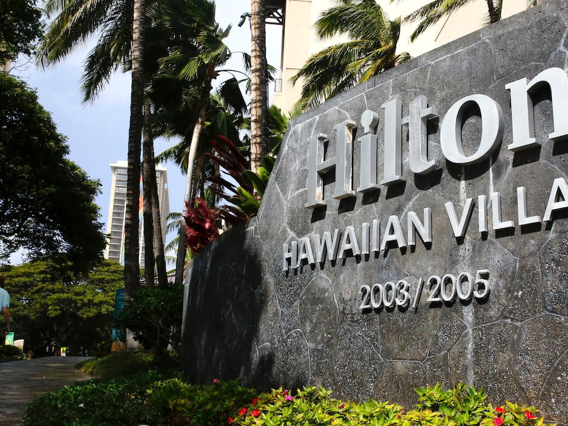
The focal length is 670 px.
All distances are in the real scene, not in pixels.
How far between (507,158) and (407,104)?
54.8 inches

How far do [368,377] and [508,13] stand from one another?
2215 centimetres

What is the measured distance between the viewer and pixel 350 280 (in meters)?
6.29

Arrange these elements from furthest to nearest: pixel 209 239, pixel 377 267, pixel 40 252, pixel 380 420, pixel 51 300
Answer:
1. pixel 51 300
2. pixel 40 252
3. pixel 209 239
4. pixel 377 267
5. pixel 380 420

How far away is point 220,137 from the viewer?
10406 millimetres

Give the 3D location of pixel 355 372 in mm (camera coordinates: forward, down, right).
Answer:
(5996, 1438, 650)

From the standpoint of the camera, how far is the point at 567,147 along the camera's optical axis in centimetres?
453

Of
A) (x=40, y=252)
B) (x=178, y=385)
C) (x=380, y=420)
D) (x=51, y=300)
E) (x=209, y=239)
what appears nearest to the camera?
(x=380, y=420)

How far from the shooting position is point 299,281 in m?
7.10

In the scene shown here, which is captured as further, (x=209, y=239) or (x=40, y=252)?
(x=40, y=252)

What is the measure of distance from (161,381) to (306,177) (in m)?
3.05

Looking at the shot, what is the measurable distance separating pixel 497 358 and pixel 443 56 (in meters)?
2.67

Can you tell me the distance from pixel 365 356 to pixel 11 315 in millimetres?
43906

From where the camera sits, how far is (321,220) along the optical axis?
6.92 m

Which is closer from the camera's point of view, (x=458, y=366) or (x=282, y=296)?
(x=458, y=366)

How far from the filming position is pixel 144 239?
23.5m

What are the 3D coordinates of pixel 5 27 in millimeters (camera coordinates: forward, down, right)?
(15196, -3983, -5945)

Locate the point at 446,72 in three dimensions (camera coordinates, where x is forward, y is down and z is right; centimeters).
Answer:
(572, -121, 140)

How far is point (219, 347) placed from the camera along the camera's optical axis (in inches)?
338

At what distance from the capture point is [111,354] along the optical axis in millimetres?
17644

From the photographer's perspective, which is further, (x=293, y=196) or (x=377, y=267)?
(x=293, y=196)

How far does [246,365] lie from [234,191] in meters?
2.68

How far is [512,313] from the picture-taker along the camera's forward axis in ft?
15.4
